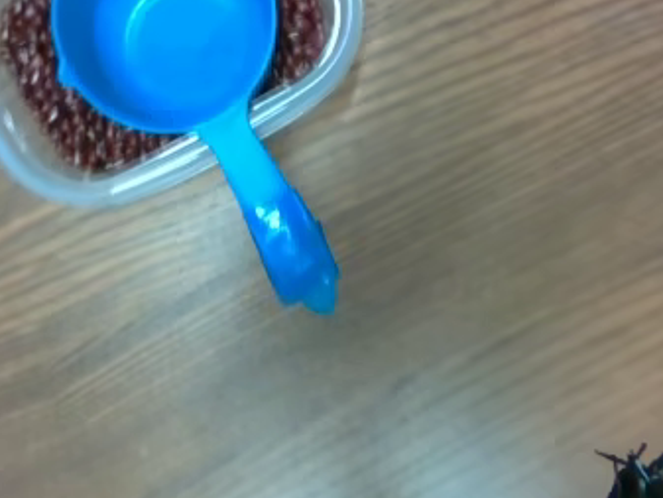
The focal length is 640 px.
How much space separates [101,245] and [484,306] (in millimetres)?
204

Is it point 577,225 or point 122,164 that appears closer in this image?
point 122,164

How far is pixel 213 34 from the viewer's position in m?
0.281

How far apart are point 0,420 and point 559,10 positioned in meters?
0.361

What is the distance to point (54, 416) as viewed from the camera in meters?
0.335

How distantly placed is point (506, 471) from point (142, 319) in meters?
0.216

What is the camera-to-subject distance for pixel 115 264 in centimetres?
32.7

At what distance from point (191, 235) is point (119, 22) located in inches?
4.21

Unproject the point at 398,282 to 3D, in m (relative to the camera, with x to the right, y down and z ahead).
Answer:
(0.035, 0.018, 0.337)

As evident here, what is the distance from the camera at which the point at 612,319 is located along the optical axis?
0.347 metres

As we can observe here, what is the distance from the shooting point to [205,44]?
28.2cm

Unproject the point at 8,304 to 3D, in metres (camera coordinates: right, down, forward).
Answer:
(-0.170, 0.029, 0.326)

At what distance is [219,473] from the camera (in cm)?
34.5

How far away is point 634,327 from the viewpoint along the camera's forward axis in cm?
34.8

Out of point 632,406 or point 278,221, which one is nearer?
point 278,221

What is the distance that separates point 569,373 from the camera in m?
0.349

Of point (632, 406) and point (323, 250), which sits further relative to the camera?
point (632, 406)

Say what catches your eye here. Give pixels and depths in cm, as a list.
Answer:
- bright blue scoop [162,20]: 28.2 cm
